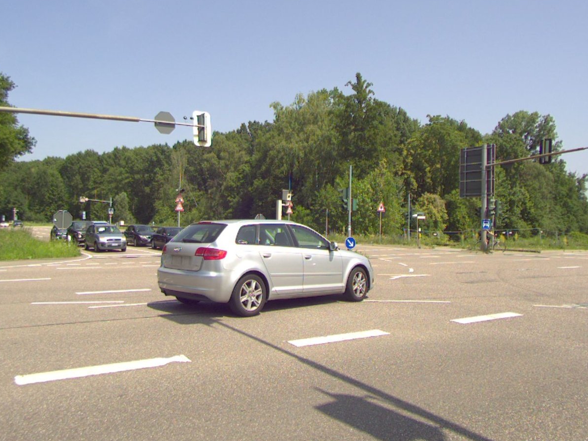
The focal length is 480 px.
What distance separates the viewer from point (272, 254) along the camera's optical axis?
24.3ft

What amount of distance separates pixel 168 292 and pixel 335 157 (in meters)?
71.6

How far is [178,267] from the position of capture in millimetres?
6513

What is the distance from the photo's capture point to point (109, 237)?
25365 mm

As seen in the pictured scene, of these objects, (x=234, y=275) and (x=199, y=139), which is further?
(x=199, y=139)

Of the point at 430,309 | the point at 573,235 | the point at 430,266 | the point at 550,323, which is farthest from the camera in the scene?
the point at 573,235

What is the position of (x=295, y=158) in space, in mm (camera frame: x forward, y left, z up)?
(75322, -38, 9266)

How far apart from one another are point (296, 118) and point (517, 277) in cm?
6557

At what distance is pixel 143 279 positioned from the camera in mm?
6859

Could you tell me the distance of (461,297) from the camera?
9.41 m

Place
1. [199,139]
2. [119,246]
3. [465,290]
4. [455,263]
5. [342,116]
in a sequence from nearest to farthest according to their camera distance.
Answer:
[465,290] → [455,263] → [199,139] → [119,246] → [342,116]

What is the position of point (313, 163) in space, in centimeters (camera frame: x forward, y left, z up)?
(7551, -291, 850)

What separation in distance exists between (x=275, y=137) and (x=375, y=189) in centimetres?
2776

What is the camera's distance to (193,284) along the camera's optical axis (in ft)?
21.4

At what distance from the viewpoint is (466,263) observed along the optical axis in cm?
1915

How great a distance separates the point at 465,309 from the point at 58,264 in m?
13.2

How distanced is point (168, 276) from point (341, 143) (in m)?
66.5

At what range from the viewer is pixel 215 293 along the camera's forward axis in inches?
264

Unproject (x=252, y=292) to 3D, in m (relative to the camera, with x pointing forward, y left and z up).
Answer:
(7.19, 0.63, -1.03)

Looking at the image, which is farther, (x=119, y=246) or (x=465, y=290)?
(x=119, y=246)

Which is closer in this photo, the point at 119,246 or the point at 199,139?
the point at 199,139

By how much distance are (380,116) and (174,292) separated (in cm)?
7809

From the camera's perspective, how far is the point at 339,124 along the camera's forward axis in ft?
235
